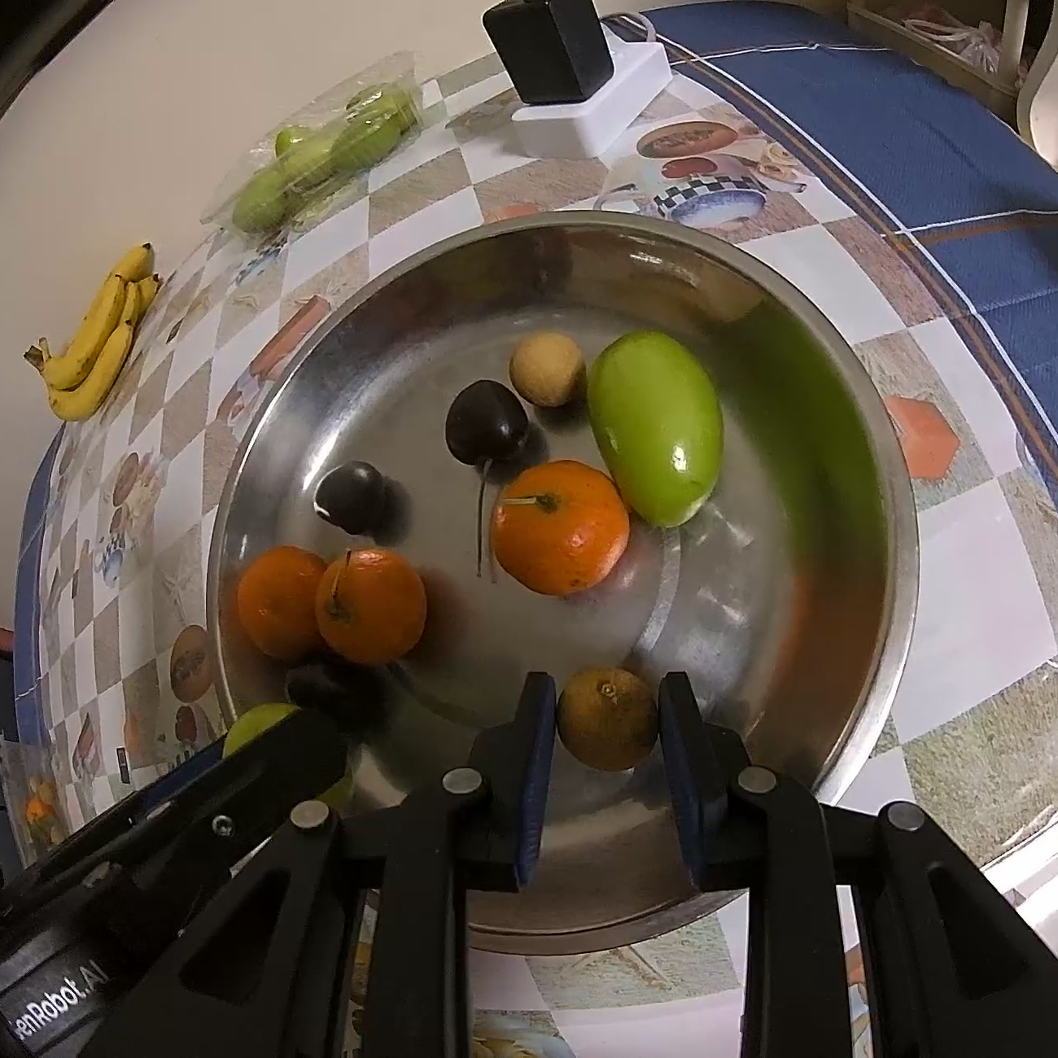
Input: in the frame, does the steel bowl near (902, 521) sit left or right of the green mango?
Output: Right
Input: Looking at the frame, which way is the small brownish-green round fruit near (606, 717) from the green mango, up or down?
Output: Down
Input: In camera terms, the target is the steel bowl near (902, 521): what left/right, up/down and forward/back move should the small brownish-green round fruit near (606, 717) make to get there?
Output: 68 mm right; 45 mm up; 12 mm back
Input: Is the width of the green mango under 49 mm? Answer yes or no.
Output: Yes
